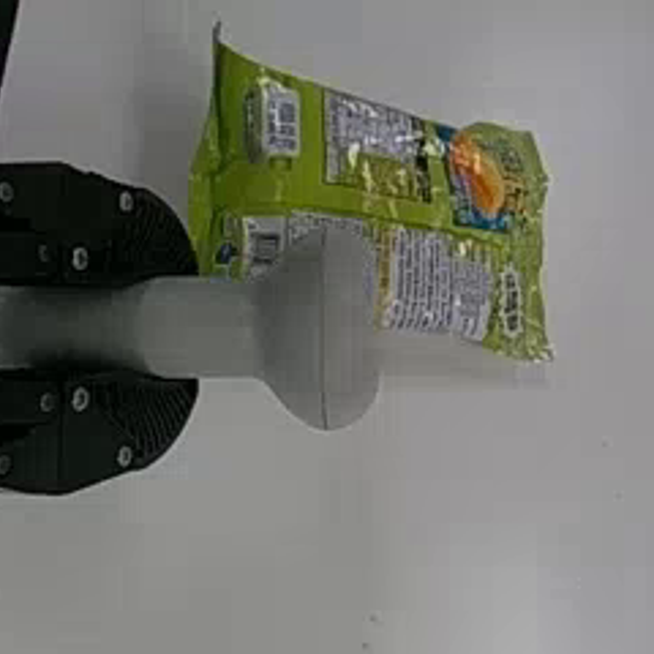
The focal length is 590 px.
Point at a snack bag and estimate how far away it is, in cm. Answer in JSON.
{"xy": [314, 159], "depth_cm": 30.8}
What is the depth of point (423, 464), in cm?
35.8
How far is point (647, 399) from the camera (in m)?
0.451
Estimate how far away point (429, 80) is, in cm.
42.6
